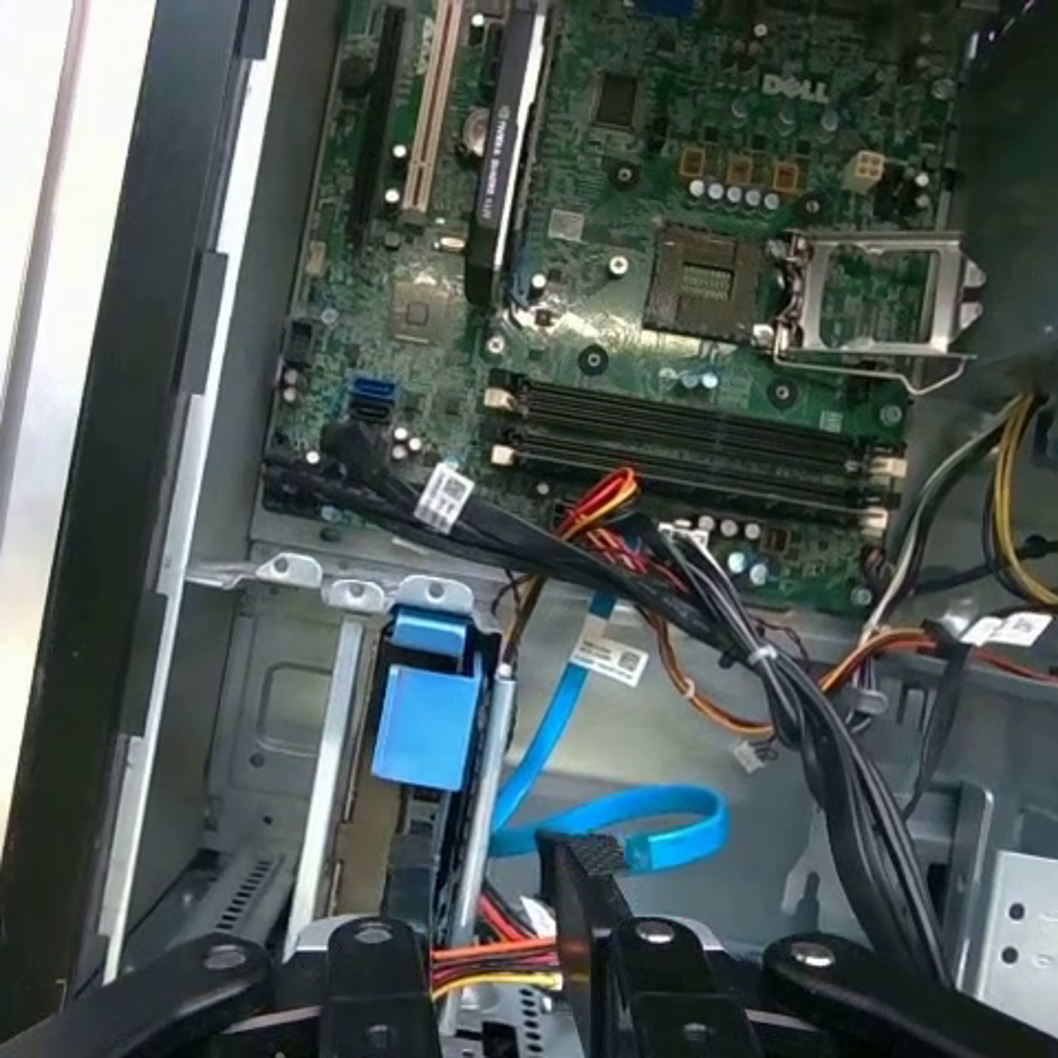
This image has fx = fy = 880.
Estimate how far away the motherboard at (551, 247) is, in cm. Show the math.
Physical size ≈ 24.4 cm
Edge pixels: (311, 204), (931, 315)
Size in the image = √((931 − 311)² + (315 − 204)²) = 630 px
Distance from the camera = focal length × physical size ÷ size in the image = 880 × 24.4 ÷ 630 = 34.1 cm
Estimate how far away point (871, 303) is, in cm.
34.2
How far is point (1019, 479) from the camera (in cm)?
34.9
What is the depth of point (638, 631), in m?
0.351
